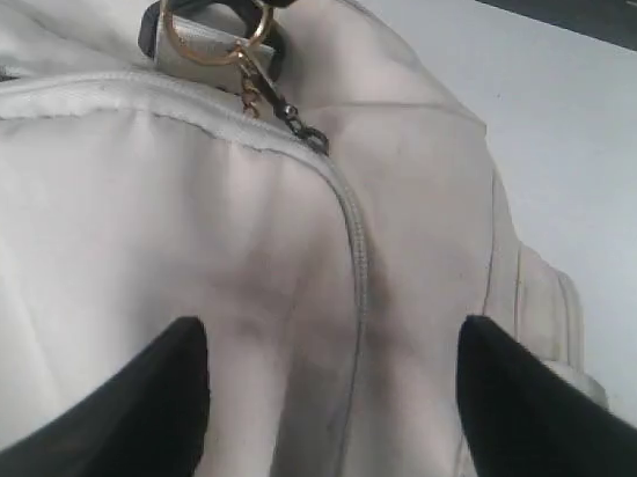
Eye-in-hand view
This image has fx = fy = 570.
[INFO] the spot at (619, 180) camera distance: 417 mm
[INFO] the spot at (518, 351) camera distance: 100 mm
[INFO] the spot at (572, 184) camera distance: 411 mm
